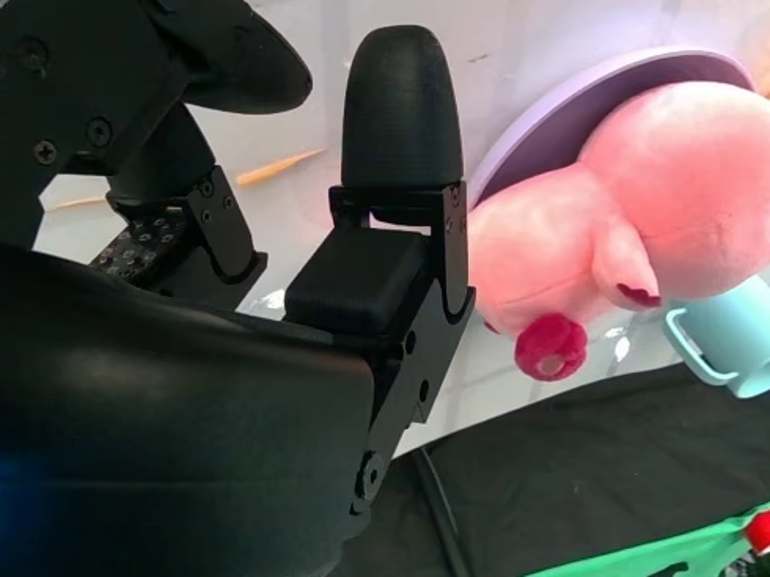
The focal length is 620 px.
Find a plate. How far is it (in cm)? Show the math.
Pixel: (557, 102)
Endpoints: (483, 159), (720, 55)
Span in pixels = sqrt((720 - 483)^2 + (159 - 55)^2) = 259 px
True span: about 13.2 cm
Distance = focal length * true span / span in pixels = 620 * 13.2 / 259 = 31.6 cm
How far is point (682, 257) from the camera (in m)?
0.293
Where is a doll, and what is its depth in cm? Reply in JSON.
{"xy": [668, 214], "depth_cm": 28.6}
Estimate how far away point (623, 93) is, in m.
0.319
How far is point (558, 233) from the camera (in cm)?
30.3
